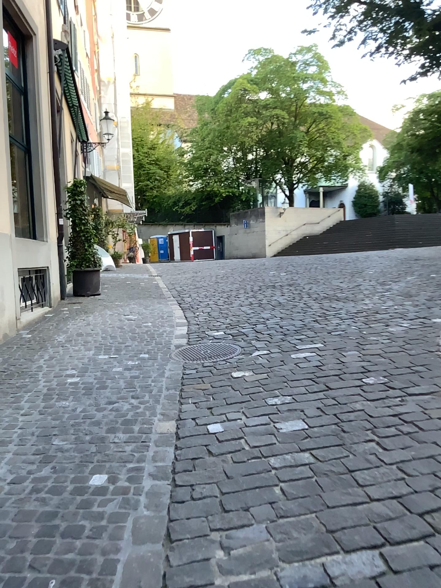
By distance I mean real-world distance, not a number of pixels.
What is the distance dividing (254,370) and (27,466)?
81.7 inches

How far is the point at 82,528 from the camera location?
205cm

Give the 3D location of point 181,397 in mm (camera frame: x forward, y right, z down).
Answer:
(3604, -281, 809)

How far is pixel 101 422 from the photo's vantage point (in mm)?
3139

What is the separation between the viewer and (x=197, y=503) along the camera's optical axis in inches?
87.4

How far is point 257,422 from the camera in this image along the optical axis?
3076mm

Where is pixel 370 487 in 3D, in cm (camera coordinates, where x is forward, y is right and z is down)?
(228, 70, 93)

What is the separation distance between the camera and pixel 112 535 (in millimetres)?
2002

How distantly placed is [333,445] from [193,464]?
78 centimetres

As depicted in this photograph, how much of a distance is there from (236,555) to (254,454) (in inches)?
32.1

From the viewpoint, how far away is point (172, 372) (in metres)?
4.21

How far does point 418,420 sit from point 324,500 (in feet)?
3.61

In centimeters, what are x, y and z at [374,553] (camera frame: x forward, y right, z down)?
(183, 58, 100)

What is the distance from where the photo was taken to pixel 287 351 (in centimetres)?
469

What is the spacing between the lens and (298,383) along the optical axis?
148 inches

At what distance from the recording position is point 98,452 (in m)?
2.72

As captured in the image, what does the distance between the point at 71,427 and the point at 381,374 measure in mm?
2344
